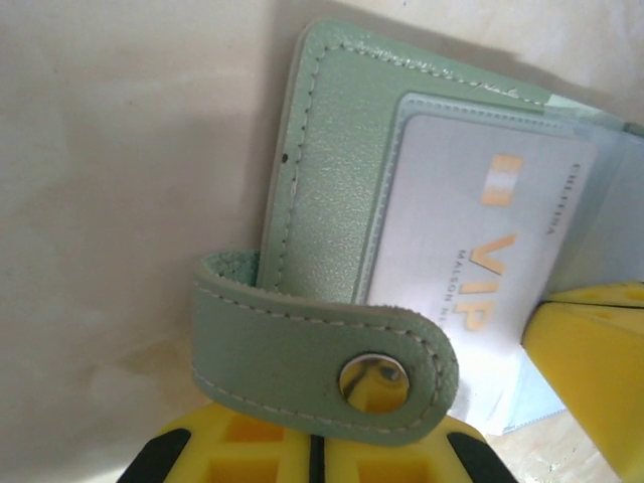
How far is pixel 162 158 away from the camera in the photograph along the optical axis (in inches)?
2.57

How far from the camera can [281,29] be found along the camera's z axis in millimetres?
66

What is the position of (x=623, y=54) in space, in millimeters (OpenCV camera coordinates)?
(85, -53, 108)

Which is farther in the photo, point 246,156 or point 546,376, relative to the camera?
point 546,376

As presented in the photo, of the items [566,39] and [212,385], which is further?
[566,39]

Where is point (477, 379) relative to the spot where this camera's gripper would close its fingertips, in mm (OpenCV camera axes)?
(47, 5, 22)

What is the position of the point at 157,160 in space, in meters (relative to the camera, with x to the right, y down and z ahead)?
(-0.026, -0.014, 0.065)

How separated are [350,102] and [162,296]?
0.050 metres

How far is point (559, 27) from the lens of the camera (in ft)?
0.309

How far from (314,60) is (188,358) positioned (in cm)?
6.2

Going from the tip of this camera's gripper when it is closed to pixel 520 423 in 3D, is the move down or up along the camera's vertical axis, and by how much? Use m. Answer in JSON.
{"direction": "down", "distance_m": 0.033}

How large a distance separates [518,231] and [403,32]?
5.6 cm

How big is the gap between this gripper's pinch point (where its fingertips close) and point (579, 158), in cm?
8.8

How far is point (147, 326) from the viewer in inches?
2.94

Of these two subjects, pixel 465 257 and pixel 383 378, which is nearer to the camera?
pixel 383 378

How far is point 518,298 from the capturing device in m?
0.108

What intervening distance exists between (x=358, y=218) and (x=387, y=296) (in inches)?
0.81

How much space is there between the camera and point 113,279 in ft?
0.226

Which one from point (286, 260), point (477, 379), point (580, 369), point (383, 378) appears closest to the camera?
point (383, 378)

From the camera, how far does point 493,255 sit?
0.097 metres

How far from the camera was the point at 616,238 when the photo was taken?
12.2 centimetres

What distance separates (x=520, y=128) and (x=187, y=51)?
0.072m

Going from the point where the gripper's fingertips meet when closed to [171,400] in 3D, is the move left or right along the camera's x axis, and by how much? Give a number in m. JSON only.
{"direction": "left", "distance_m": 0.031}

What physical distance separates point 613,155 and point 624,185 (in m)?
0.013

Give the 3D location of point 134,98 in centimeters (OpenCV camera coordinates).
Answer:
(-2.8, -2.3, 6.0)

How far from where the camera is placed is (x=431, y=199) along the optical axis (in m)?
0.084

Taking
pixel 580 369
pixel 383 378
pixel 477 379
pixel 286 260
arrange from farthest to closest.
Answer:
pixel 477 379 → pixel 580 369 → pixel 286 260 → pixel 383 378
